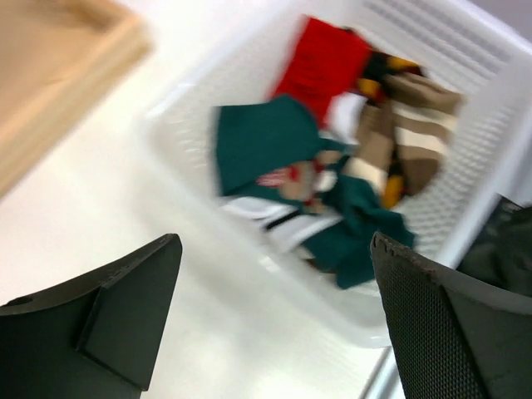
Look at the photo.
- For alignment with the white basket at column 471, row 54, what lateral step should the arm take? Give it in centimetres. No need to be exact. Count left as positive.
= -22
- What's the sideways correction so the jaws line up with the red sock? Give it in centimetres. No need to be exact. Use signs: + is left.
= -6
- Give the along-axis distance from the fingertip plane to the white basket. Give it in centimetres. No need to be exact.
= 27
